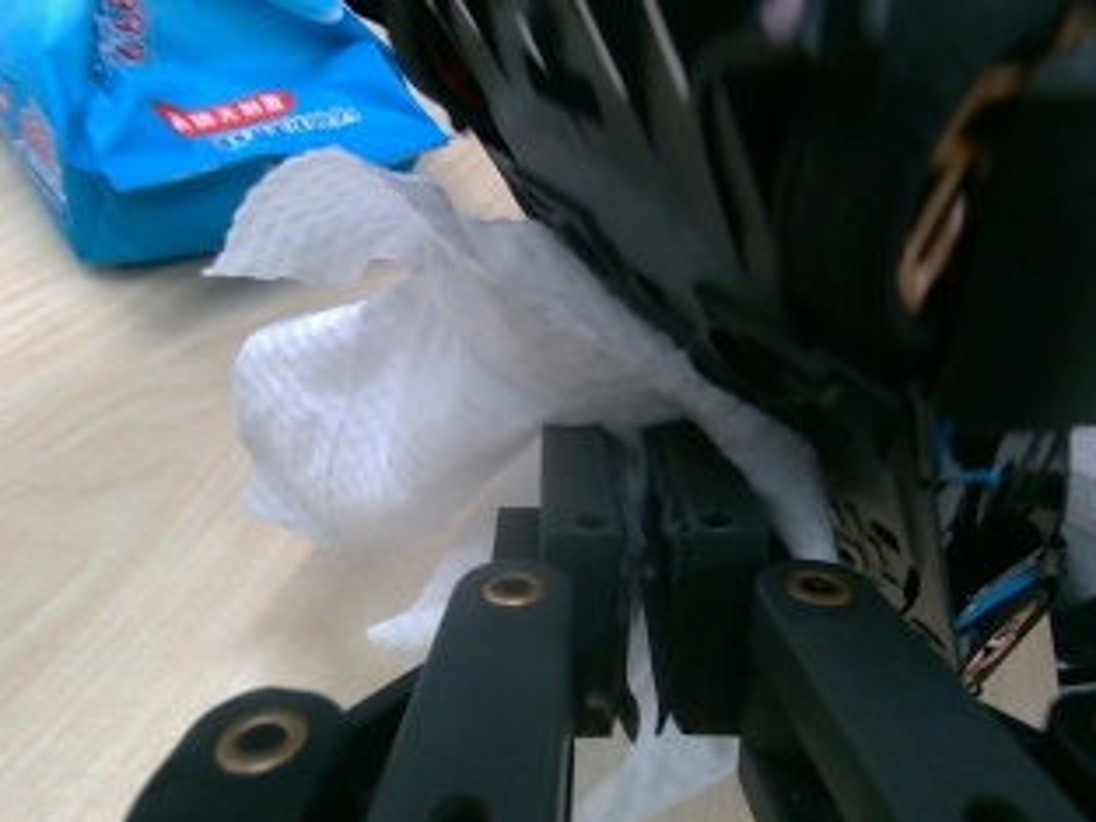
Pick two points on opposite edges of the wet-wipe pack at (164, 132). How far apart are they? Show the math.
True size: about 12.8 cm
Edges: (5, 132), (442, 132)
Size in pixels = 442 - 5 = 437 px
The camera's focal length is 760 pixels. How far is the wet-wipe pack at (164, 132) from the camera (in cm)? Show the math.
Depth = focal length * true size / size in pixels = 760 * 12.8 / 437 = 22.3 cm
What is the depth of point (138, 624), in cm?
15.6
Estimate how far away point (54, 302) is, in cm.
20.9
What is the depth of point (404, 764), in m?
0.051
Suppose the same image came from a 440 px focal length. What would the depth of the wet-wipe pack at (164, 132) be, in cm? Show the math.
Depth = focal length * true size / size in pixels = 440 * 12.8 / 437 = 12.9 cm
